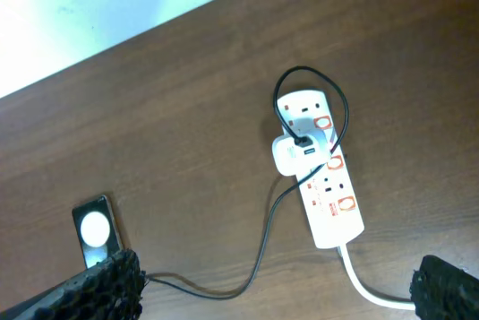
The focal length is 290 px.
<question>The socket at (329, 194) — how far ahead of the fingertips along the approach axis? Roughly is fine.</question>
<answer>0.25 metres</answer>
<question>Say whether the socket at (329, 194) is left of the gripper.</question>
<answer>no</answer>
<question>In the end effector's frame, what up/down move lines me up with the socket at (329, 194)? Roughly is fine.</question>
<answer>down: 0.12 metres</answer>
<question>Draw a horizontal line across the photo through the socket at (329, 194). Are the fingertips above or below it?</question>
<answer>below</answer>
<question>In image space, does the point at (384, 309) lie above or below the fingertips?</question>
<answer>below</answer>
